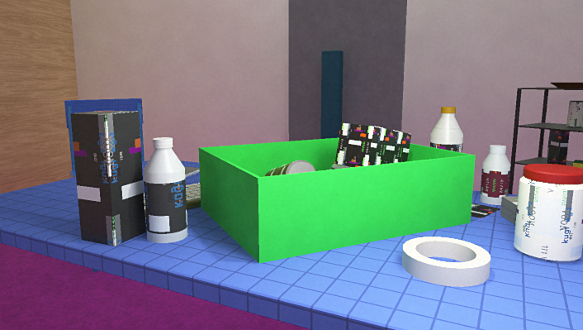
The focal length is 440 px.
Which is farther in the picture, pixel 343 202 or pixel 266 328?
pixel 266 328

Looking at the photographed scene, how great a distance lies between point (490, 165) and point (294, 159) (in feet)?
1.286

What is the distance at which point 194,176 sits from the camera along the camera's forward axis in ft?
3.798

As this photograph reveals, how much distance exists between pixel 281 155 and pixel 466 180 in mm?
361

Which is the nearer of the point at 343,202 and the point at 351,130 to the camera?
the point at 343,202

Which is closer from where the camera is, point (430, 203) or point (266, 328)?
point (430, 203)

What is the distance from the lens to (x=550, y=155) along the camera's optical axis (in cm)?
218.0

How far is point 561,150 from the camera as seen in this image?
6.926ft

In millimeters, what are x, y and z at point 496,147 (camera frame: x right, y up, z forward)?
(406, 34, 894)

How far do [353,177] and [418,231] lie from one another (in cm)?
16.7

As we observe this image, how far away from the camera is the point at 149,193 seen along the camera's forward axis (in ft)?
2.220

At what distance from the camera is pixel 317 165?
97.4 centimetres

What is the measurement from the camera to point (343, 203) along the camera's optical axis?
0.659m

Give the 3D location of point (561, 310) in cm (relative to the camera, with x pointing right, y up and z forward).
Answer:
(29.5, -15.9, 49.7)

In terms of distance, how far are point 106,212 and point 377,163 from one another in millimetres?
455

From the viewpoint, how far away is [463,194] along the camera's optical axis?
77.0 centimetres

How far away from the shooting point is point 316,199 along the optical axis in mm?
637
